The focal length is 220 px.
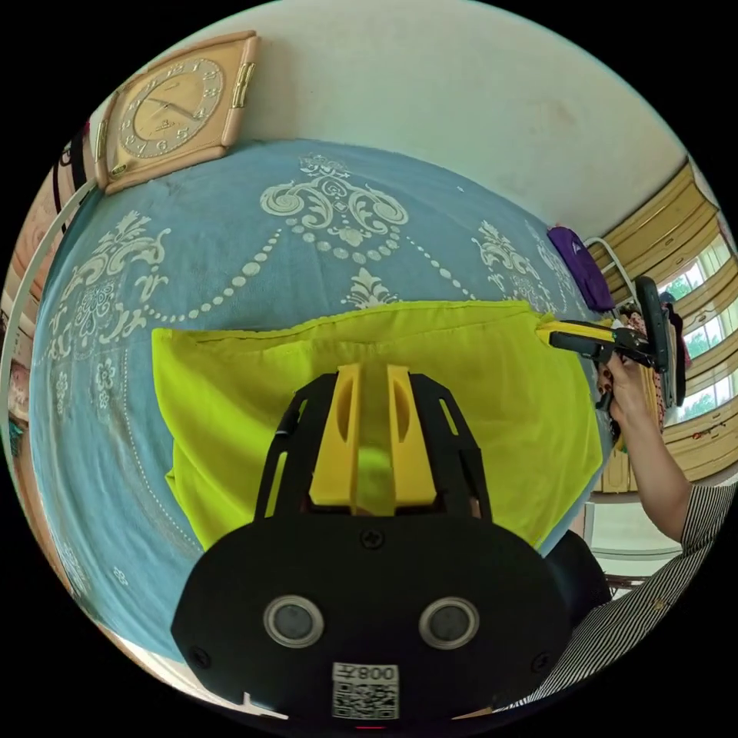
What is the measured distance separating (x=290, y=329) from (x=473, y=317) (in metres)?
0.24

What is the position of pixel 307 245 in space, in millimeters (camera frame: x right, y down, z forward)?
(-82, -168, 242)

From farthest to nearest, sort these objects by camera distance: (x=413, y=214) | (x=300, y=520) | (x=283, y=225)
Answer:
1. (x=413, y=214)
2. (x=283, y=225)
3. (x=300, y=520)

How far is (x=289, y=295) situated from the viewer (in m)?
0.22

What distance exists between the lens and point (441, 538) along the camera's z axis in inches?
1.82

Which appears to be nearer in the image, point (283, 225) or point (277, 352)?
point (277, 352)

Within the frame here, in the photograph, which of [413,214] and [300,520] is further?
[413,214]

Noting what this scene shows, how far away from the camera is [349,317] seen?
216 millimetres

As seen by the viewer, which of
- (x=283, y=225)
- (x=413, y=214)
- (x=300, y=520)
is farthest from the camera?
(x=413, y=214)

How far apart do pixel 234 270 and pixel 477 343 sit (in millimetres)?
316

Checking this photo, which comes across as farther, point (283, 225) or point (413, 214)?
point (413, 214)

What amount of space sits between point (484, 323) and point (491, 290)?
10.9 cm

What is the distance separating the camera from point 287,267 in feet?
0.73

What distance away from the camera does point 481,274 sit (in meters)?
0.34

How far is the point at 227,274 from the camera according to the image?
198 mm

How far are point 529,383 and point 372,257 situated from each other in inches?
11.90

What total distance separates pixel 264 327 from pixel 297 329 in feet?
0.11

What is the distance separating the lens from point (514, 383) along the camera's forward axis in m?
0.28

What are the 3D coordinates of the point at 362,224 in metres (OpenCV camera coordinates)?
(-0.014, -0.230, 0.282)

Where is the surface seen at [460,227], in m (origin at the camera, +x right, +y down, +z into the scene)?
(0.186, -0.313, 0.369)

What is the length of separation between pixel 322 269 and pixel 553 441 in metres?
0.43

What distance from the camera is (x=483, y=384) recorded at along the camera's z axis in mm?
264

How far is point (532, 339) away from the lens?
31.9cm
